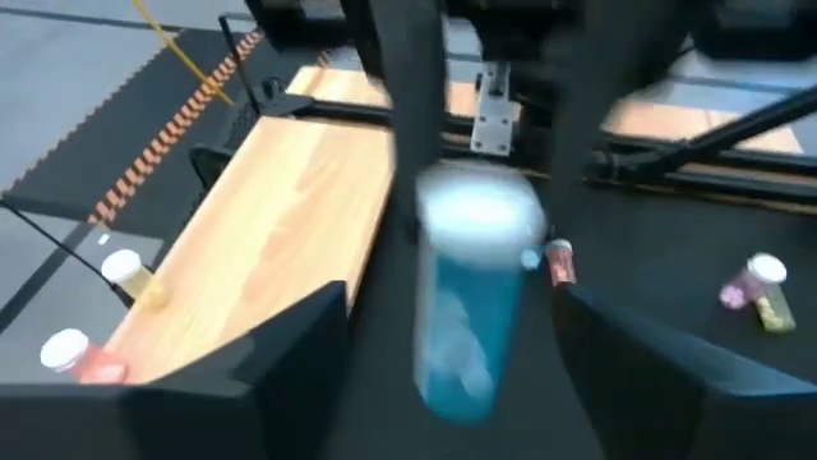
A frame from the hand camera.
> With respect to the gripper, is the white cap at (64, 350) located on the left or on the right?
Left
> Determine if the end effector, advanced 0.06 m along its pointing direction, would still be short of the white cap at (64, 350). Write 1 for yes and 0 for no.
1
